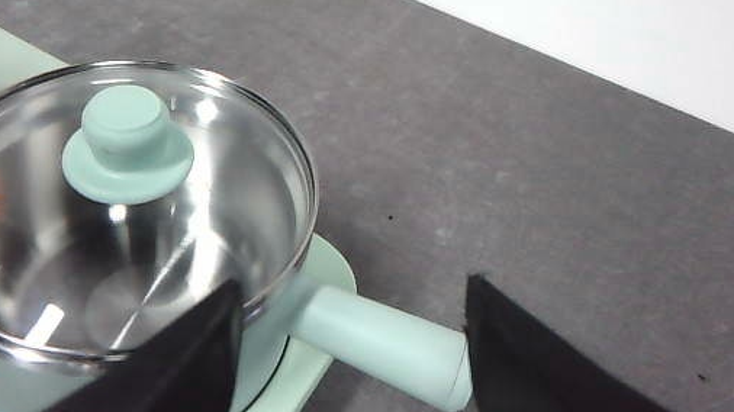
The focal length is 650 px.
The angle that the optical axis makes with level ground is 48 degrees.
